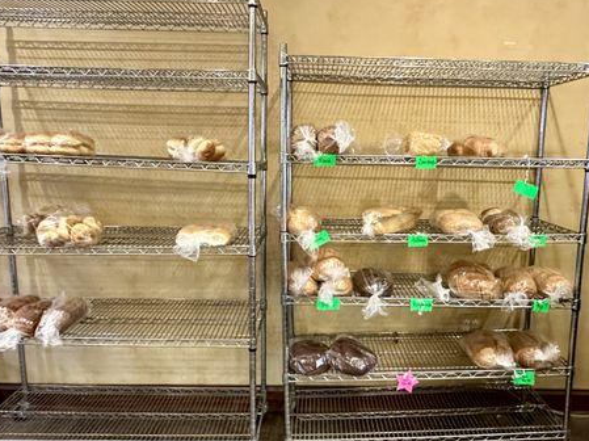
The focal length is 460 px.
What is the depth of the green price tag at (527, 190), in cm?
185.5
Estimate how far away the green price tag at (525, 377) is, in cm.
191.1
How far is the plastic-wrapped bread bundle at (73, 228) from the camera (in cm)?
188.4
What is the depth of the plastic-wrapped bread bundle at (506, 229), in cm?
192.4
